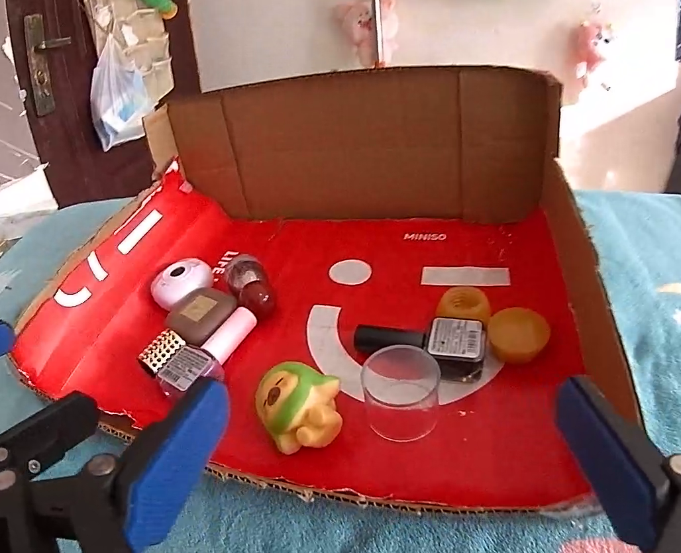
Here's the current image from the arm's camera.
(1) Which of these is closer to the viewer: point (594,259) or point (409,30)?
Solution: point (594,259)
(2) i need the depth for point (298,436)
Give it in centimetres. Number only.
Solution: 18.2
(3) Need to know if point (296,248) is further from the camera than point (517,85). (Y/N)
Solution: Y.
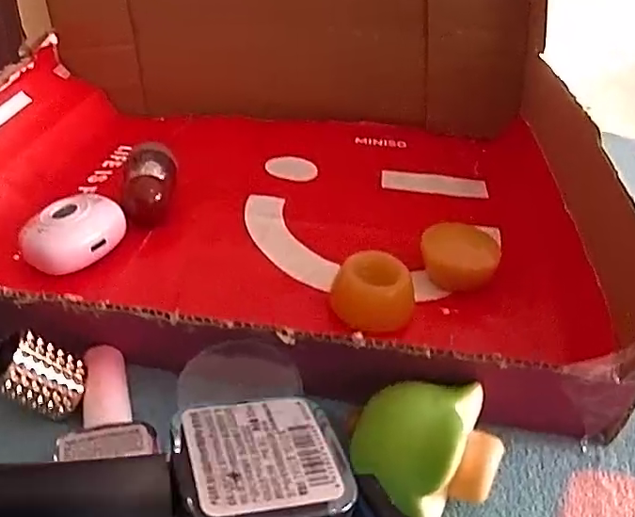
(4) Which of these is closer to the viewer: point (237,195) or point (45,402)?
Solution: point (45,402)
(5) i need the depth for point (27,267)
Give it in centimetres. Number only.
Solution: 26.3
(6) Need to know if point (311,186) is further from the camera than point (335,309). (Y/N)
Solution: Y.
